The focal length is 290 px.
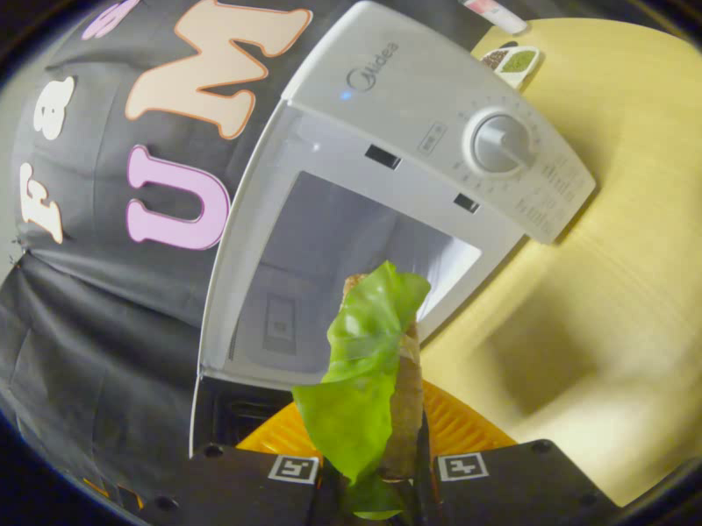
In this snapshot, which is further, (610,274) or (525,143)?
(610,274)

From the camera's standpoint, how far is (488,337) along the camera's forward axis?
0.861 ft

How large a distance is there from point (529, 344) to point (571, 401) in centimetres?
8.1

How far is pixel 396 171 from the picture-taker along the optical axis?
0.18m

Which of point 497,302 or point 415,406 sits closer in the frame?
point 415,406

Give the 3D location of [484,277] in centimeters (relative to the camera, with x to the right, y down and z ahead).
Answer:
(13.7, 1.7, 26.6)

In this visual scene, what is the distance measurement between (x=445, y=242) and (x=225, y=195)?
21.34 inches

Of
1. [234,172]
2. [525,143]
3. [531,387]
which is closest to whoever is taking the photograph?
[525,143]

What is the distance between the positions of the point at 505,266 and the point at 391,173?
0.18 m

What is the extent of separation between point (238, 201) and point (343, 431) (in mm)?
170

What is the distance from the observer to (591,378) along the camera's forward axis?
5.82 inches

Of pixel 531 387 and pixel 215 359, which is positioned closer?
pixel 531 387

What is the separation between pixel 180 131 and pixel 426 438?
0.70 m

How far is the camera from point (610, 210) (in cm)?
17.1

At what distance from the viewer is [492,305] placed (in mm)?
271

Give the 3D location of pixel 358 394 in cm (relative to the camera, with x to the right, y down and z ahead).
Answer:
(0.2, 5.0, 8.6)

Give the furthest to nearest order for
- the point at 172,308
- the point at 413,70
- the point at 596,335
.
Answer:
the point at 172,308 → the point at 596,335 → the point at 413,70

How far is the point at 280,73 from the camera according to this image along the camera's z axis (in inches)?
17.27

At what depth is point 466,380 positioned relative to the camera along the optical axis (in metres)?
0.27

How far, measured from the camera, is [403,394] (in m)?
0.10

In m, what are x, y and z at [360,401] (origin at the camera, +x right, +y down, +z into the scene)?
(0.002, 0.052, 0.084)

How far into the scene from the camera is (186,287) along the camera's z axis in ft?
2.58

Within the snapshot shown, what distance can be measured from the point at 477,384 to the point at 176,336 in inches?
37.32
